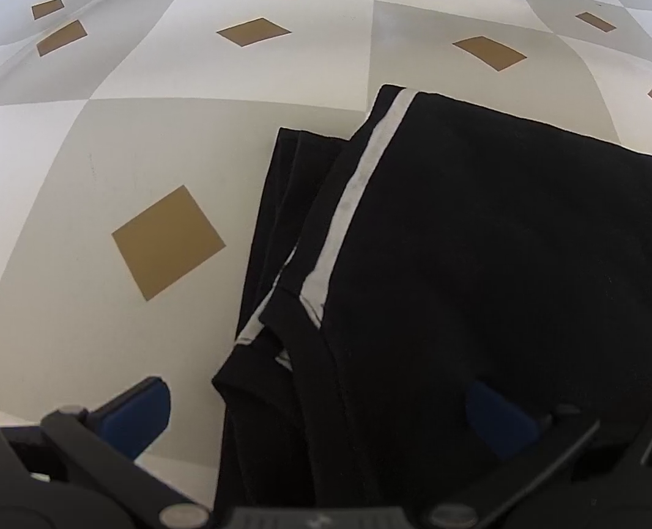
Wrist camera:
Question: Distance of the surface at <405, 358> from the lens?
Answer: 15.3cm

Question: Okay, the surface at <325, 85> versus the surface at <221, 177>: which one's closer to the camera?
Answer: the surface at <221, 177>

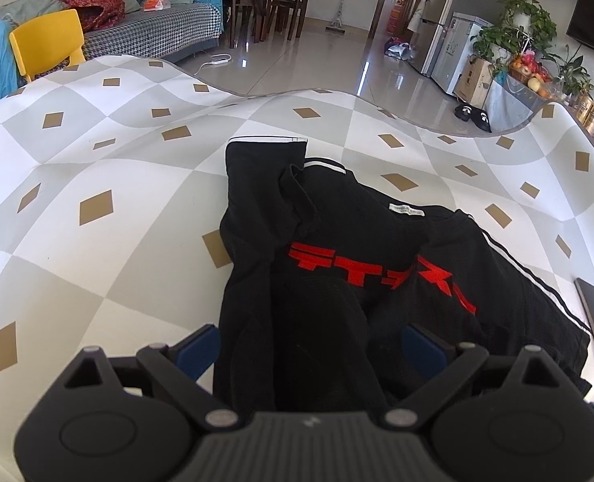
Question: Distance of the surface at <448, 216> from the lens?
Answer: 34.4cm

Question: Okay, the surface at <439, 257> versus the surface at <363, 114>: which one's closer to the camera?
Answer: the surface at <439, 257>

